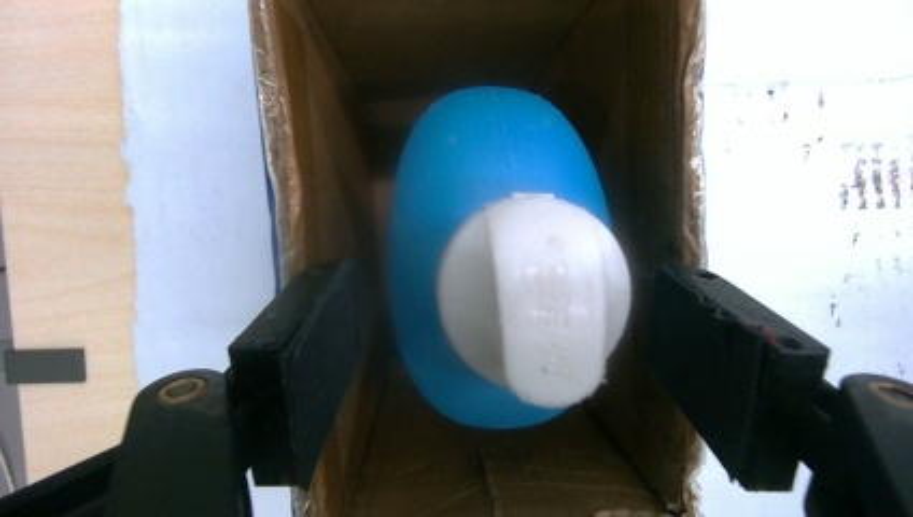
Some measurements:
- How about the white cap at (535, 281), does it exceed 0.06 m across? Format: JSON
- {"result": false}
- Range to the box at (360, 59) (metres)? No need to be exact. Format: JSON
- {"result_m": 0.19}
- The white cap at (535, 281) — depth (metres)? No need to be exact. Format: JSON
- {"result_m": 0.07}
